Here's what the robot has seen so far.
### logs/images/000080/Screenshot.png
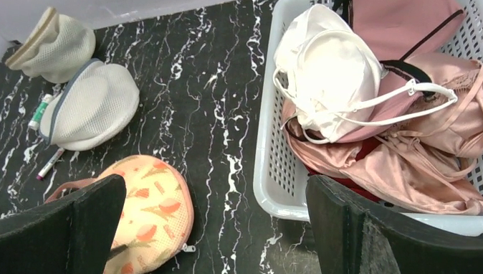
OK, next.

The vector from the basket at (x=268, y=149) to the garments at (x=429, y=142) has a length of 18 cm.
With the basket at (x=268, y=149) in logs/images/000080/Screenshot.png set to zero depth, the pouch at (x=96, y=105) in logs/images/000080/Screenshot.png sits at 19 cm.
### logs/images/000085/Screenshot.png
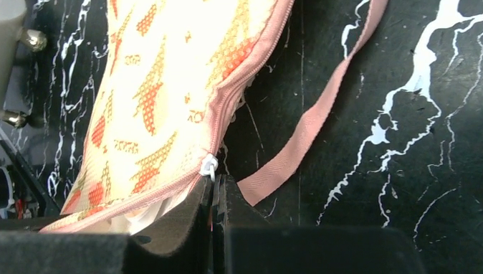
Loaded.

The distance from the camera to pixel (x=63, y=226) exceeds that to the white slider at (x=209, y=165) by 4 cm.
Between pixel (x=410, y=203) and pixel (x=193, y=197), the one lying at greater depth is pixel (x=410, y=203).
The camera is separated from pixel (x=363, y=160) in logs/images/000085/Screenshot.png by 16 cm.
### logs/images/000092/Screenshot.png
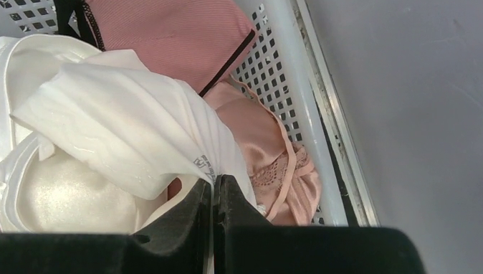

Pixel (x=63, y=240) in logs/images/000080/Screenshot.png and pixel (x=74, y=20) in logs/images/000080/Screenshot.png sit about 72 cm from each other.
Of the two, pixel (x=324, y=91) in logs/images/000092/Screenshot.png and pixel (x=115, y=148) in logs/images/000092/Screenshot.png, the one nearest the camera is pixel (x=115, y=148) in logs/images/000092/Screenshot.png.
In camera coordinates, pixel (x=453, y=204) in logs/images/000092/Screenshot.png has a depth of 29 cm.
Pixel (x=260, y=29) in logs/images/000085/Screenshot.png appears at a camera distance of 15 cm.
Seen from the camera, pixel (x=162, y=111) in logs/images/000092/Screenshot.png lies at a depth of 16 cm.
